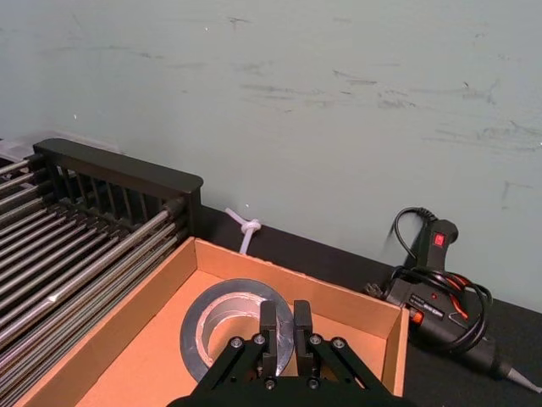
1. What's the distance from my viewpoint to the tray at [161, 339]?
roughly 0.265 m
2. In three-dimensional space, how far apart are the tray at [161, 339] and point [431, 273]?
roughly 0.225 m
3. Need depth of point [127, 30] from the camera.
roughly 0.379 m
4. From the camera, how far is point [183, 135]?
roughly 0.414 m
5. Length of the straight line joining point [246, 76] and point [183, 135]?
roughly 0.119 m
